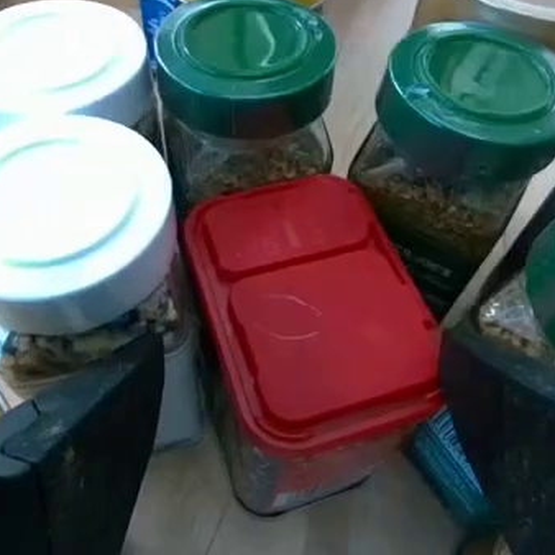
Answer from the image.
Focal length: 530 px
Along the tool's up/down axis, how far is the red-lidded jar at x=311, y=319 from the gripper's pointing line? Answer: 0.6 cm up
